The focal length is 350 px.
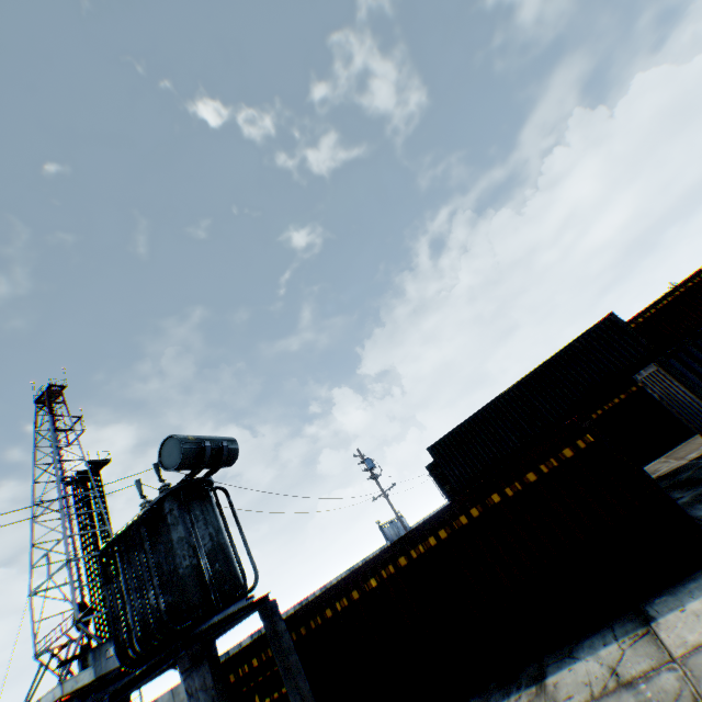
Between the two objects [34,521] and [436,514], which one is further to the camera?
[34,521]

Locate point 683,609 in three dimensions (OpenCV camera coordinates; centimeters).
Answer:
(513, 398, 541)

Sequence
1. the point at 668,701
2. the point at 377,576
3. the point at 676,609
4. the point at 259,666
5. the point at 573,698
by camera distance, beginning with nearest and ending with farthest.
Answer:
1. the point at 668,701
2. the point at 573,698
3. the point at 676,609
4. the point at 377,576
5. the point at 259,666

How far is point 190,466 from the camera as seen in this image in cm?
805

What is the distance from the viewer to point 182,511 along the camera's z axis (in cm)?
786

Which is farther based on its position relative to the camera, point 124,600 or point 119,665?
point 119,665

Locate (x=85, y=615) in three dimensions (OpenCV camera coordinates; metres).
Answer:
(-22.17, 22.07, 29.25)

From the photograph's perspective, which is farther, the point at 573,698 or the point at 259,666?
the point at 259,666

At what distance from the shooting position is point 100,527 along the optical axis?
3384 cm

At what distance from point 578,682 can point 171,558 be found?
25.3ft

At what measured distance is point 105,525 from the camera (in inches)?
1353

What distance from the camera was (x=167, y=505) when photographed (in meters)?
8.01

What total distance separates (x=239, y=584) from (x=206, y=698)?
1.80 metres

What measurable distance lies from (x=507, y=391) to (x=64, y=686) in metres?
32.0

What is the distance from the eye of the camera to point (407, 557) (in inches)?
325

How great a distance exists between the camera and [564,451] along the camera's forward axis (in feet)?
24.3

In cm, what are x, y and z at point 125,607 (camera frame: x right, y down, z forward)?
(-458, 520, 713)

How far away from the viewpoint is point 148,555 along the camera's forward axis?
716 cm

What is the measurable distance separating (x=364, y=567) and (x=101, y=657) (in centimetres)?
2745

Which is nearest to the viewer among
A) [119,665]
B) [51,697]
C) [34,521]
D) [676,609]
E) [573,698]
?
[573,698]

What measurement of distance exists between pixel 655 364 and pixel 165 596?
1440 centimetres

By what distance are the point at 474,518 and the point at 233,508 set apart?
5.69m

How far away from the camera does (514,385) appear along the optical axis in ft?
63.5
